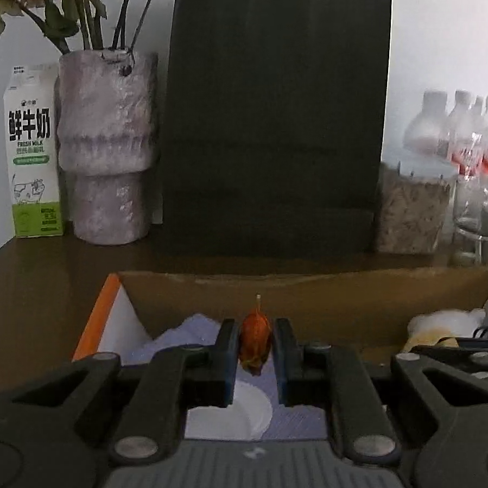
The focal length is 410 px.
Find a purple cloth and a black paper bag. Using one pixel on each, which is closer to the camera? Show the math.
Purple cloth: pixel (291, 422), depth ≈ 21.3 cm
Black paper bag: pixel (276, 96), depth ≈ 43.9 cm
Compare the depths: 21.3 < 43.9
Closer to the camera: purple cloth
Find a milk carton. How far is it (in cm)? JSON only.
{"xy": [29, 99], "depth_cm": 44.1}
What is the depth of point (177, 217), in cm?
48.0
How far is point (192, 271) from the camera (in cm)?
45.4
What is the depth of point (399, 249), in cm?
51.3
